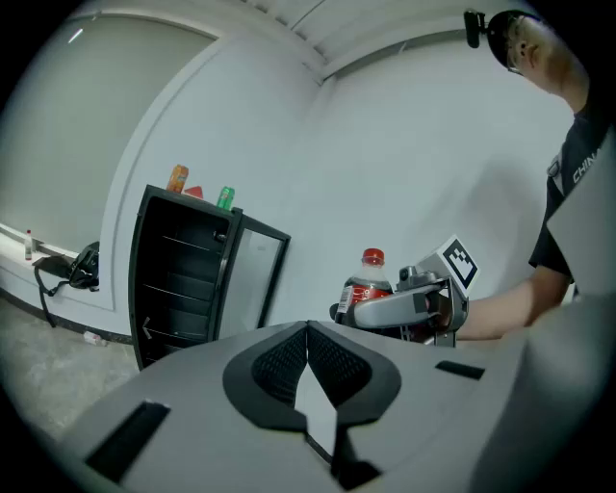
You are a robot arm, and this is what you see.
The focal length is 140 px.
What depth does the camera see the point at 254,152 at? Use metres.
0.884 metres
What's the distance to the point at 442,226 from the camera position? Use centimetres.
42.2 centimetres
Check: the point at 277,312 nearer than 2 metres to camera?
yes
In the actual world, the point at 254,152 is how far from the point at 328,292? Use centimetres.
102.3 centimetres
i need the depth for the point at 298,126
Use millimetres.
1052 millimetres
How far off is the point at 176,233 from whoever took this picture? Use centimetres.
62.9 centimetres
